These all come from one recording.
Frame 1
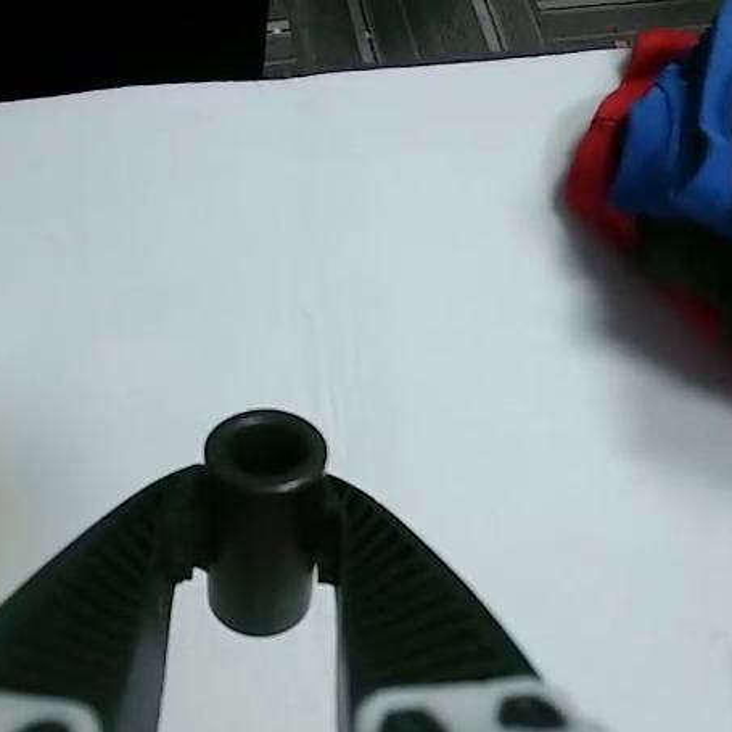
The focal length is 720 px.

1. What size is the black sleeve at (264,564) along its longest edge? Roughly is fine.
That's around 4 cm.
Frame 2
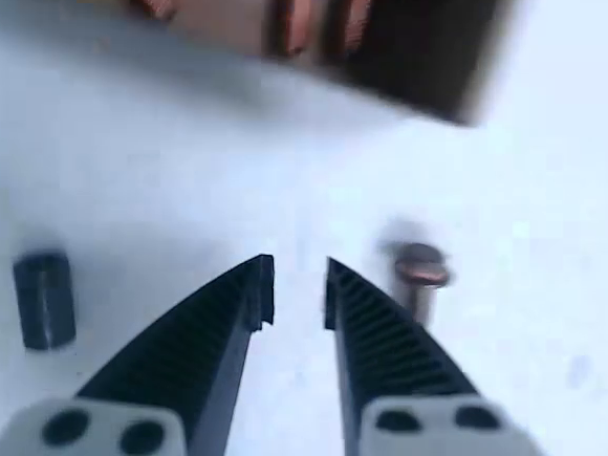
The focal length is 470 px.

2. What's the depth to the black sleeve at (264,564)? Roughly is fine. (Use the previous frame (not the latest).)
11 cm from the camera.
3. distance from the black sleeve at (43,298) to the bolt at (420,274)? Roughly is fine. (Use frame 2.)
It's about 13 cm.
